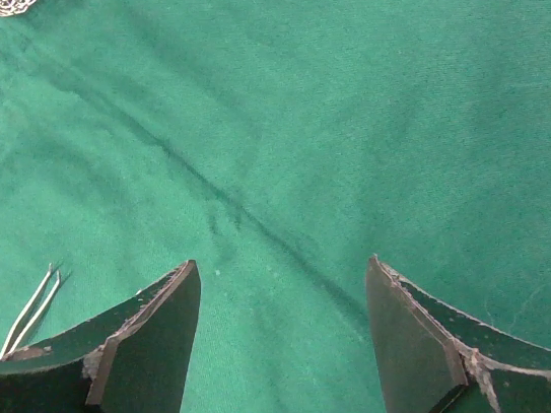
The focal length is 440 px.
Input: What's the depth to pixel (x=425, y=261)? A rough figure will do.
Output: Estimated at 197 mm.
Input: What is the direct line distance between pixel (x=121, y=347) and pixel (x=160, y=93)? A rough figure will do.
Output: They're about 193 mm apart.
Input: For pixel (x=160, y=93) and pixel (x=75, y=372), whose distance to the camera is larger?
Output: My answer is pixel (x=160, y=93).
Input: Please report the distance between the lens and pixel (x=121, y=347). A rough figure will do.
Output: About 79 mm.
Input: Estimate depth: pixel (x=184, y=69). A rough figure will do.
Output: Depth: 244 mm.
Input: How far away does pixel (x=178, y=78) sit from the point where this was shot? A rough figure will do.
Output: Depth: 245 mm.
